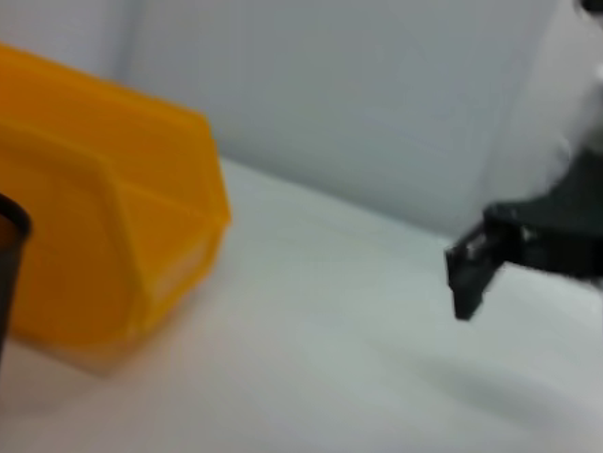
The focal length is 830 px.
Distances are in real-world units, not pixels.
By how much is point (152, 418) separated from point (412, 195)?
503mm

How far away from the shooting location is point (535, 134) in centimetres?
267.5

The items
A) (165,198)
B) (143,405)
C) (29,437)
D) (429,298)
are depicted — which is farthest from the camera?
(429,298)

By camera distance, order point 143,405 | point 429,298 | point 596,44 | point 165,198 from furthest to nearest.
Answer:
point 596,44, point 429,298, point 165,198, point 143,405

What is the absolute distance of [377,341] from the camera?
0.58 meters

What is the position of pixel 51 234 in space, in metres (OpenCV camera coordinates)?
(-0.129, 0.004, 0.424)

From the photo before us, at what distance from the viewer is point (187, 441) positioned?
0.42 metres

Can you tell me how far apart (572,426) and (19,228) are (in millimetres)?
378

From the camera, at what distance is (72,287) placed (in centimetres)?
43.2

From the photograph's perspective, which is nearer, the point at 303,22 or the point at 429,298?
the point at 429,298

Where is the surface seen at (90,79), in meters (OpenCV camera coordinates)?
(-0.136, -0.094, 0.536)

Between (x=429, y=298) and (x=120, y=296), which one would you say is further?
(x=429, y=298)

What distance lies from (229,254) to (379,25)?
31.2 cm

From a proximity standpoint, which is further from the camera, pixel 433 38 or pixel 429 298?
pixel 433 38

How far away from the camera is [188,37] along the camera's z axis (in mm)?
875

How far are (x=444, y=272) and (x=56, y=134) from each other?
36.5 centimetres

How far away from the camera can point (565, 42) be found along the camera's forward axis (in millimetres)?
2588

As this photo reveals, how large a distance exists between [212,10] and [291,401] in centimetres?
50.9

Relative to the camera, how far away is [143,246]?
551 millimetres

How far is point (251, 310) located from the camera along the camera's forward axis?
0.57m

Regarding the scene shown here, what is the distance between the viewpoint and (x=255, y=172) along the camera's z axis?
869mm

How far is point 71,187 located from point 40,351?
10.0cm

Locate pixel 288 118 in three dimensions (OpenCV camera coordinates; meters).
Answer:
(-0.014, -0.114, 0.875)
